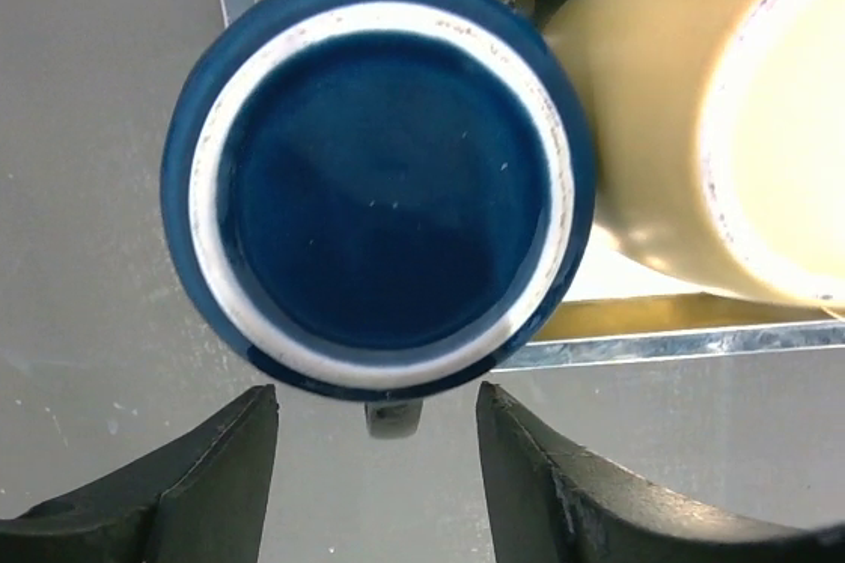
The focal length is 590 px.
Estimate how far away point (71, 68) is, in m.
0.189
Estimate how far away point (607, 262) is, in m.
0.197
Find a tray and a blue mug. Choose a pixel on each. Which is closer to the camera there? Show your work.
Tray: pixel (665, 351), depth ~ 19.8 cm
Blue mug: pixel (377, 188), depth ~ 10.7 cm
Depths: 10.7 < 19.8
Answer: blue mug
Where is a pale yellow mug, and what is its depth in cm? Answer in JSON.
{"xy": [680, 130], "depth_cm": 9.0}
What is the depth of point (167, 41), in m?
0.184
